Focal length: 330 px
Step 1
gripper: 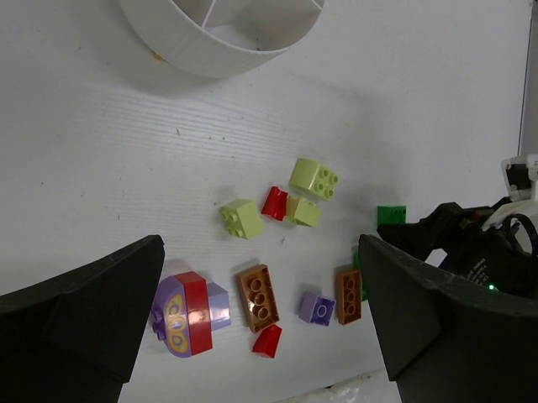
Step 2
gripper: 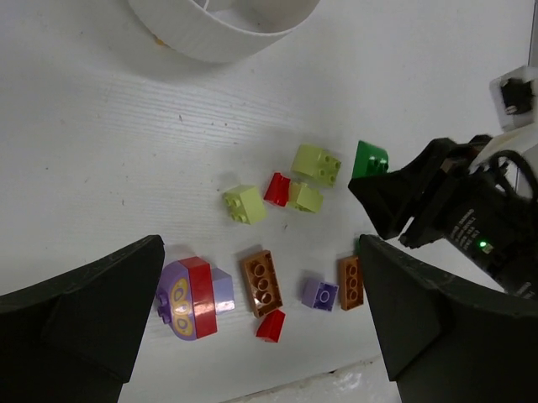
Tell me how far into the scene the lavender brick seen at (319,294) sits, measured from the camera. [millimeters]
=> 368 millimetres.
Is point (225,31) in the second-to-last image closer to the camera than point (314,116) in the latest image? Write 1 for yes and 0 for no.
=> 1
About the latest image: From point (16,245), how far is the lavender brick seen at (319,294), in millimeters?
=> 282 millimetres.
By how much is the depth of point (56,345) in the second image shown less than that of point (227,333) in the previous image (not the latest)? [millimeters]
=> 249 millimetres.
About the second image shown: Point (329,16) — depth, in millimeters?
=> 370 millimetres.
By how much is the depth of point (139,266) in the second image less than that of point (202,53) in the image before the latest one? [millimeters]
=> 99 millimetres.
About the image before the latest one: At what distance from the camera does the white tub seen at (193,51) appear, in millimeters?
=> 227 millimetres.
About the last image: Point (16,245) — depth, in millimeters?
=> 233 millimetres.
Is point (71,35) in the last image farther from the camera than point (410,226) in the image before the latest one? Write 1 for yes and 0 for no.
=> 0
